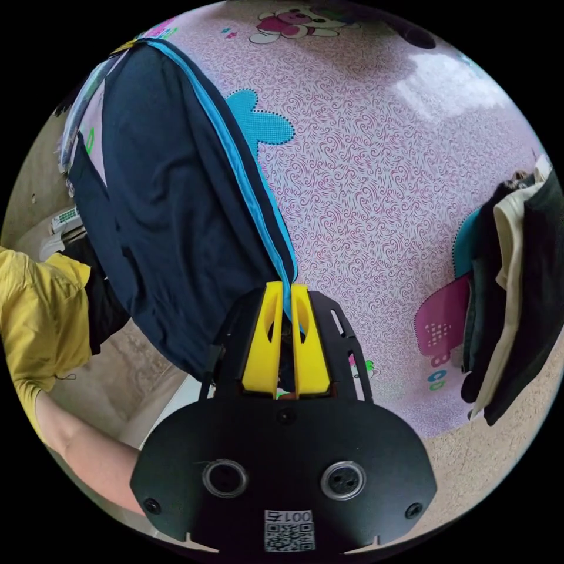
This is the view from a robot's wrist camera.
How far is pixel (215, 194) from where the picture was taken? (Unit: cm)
15.2 cm

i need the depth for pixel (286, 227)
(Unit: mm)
156 mm

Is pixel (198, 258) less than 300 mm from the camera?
Yep

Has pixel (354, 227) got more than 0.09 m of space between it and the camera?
Yep

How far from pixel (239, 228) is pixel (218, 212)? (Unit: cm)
3.3 cm

